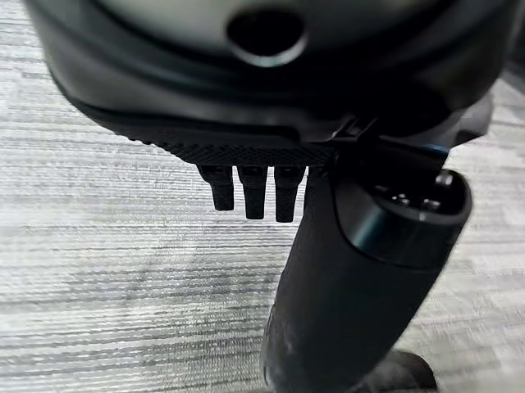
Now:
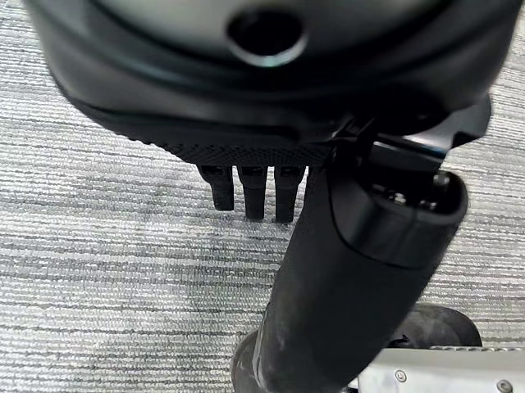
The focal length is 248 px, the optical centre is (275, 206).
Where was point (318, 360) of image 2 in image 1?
on the gripper
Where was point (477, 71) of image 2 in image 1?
on the gripper
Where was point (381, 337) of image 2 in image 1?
on the gripper
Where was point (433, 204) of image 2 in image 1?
on the gripper
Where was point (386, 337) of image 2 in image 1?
on the gripper
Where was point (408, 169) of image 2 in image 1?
on the gripper
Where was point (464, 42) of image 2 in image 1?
on the gripper
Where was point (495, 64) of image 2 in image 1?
on the gripper
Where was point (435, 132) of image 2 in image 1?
on the gripper
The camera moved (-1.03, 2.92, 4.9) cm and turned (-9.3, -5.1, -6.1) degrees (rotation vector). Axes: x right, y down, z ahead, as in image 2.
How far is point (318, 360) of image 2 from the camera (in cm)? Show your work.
Same point in image 1: it moves with the camera, so can't triangulate
Depth by eye ≈ 8.2 cm
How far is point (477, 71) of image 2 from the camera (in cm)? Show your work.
Same point in image 1: it moves with the camera, so can't triangulate
Depth by eye ≈ 4.5 cm
